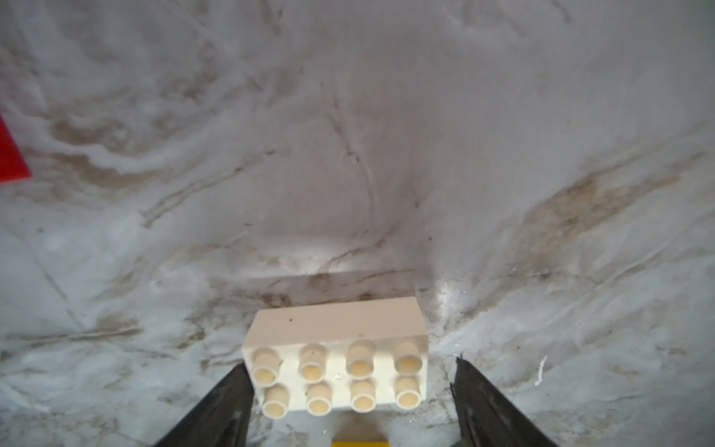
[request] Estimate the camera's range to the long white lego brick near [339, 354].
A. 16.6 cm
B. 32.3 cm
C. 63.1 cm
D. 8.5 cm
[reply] D
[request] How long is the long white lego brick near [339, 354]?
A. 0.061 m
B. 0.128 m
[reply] A
